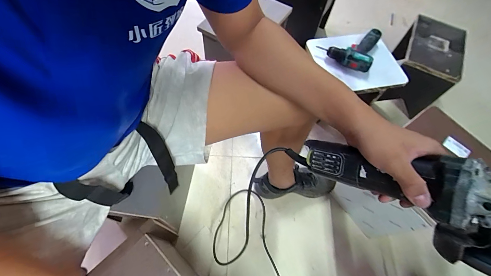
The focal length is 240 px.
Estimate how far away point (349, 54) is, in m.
0.85
